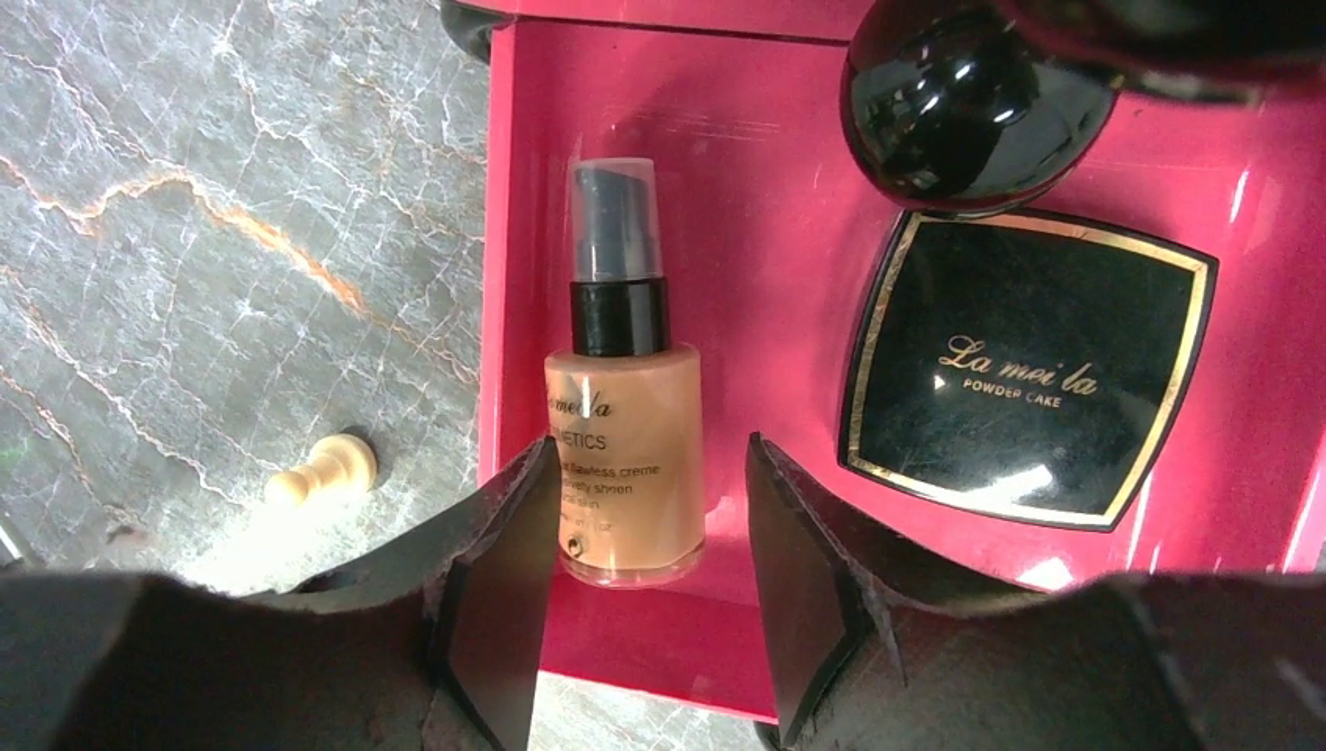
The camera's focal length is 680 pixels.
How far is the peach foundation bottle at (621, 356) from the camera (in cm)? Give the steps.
Actual size ≈ 9.2 cm
Edges: (615, 158), (630, 587)
Size in pixels = √((630 − 615)² + (587 − 158)²) = 429 px
Distance from the camera = focal length × actual size ÷ size in pixels = 680 × 9.2 ÷ 429 = 14.6 cm
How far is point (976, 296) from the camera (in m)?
0.139
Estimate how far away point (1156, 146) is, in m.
0.144
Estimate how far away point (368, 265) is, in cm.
20.2
